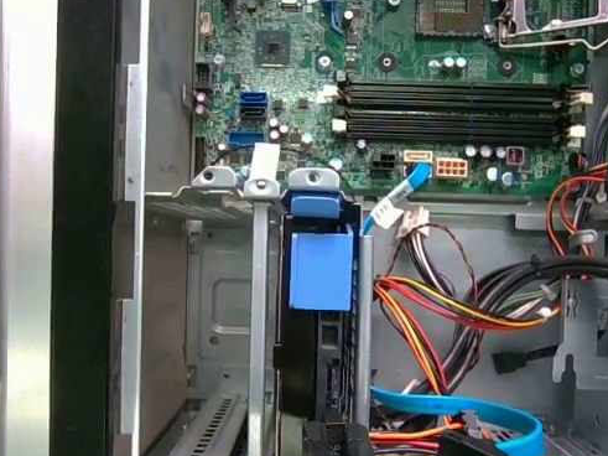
- Find the depth of the disk at (x=320, y=271). Answer in inches. Return JSON.
- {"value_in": 6.7}
- Ranking pixel (x=53, y=276) and pixel (x=354, y=328) by distance from the camera, which comes out farther? Return JSON.
- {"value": "pixel (x=354, y=328)"}
- Estimate depth: the grey drive cage at (x=259, y=325). Answer in inches. Return JSON.
- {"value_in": 6.8}
- How far away from the viewer does pixel (x=578, y=96) sit, in inches? Return JSON.
- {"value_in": 11.7}
- What's the camera depth reading for pixel (x=147, y=271), in inches? Return JSON.
- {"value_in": 9.6}
- Tell me which of pixel (x=50, y=128) and pixel (x=332, y=236) sits nearer to the lens. Return JSON.
- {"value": "pixel (x=332, y=236)"}
- Let me check the distance from pixel (x=50, y=128) to the disk at (x=320, y=271). Answer in inches. Return JSON.
- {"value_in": 10.3}
- Measure the straight-line distance from the grey drive cage at (x=259, y=325) to pixel (x=332, y=236). Answer in inches. Return JSON.
- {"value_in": 1.6}
